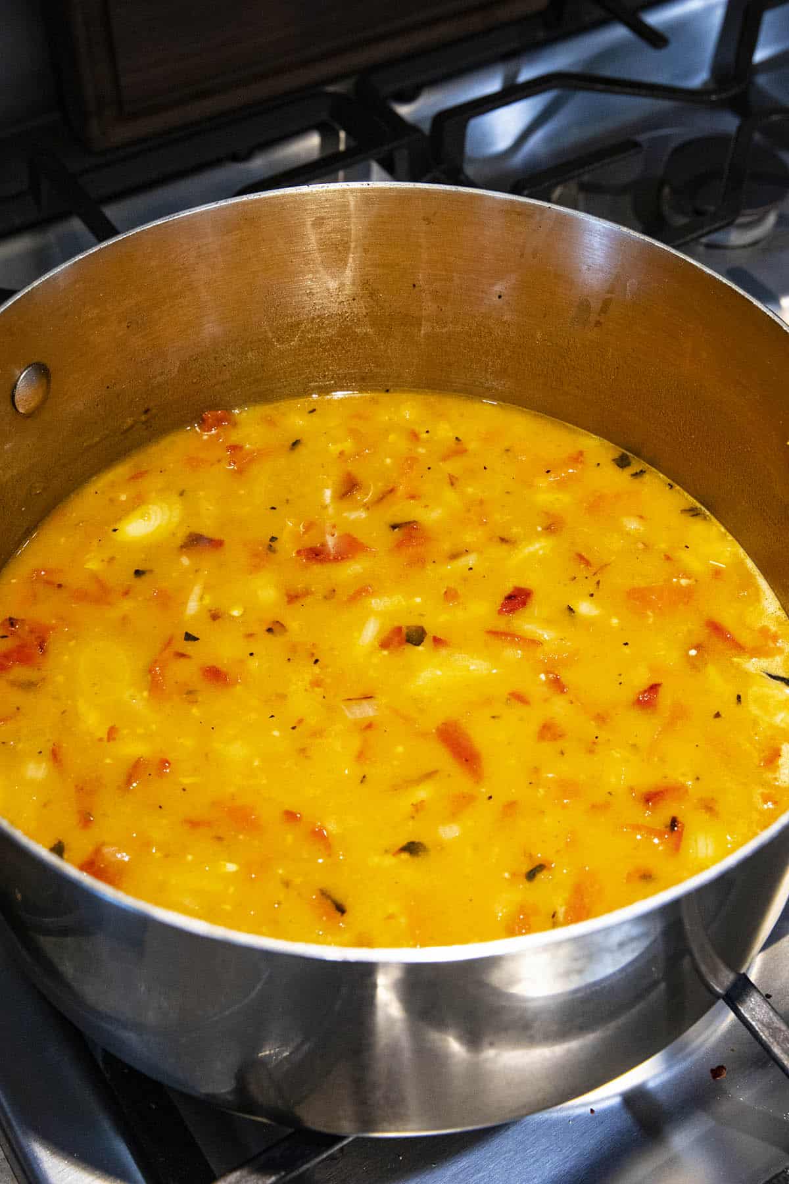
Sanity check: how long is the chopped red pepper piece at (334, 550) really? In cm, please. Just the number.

2.3

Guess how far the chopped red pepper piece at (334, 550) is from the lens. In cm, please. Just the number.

63.2

